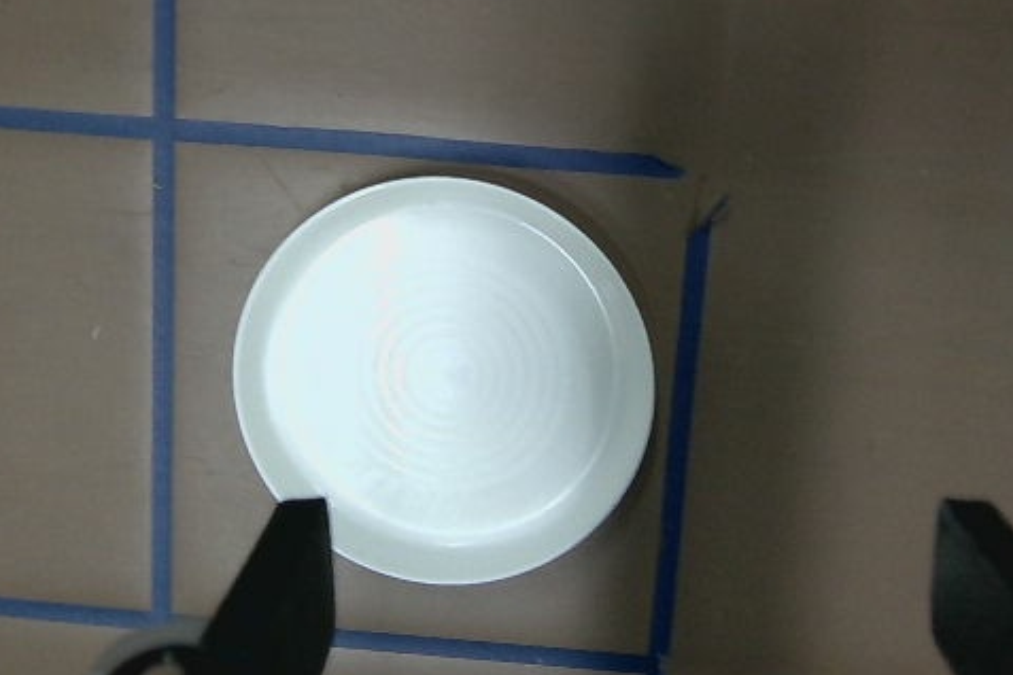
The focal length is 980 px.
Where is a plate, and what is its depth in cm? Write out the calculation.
Location: (442, 361)
Edges: (234, 379), (653, 379)
Size in pixels = 653 - 234 = 419 px
Actual size: about 18.4 cm
Depth = focal length * actual size / size in pixels = 980 * 18.4 / 419 = 43.0 cm
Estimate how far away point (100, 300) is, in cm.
44.5
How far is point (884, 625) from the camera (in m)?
0.458
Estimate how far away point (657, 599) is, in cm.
46.0
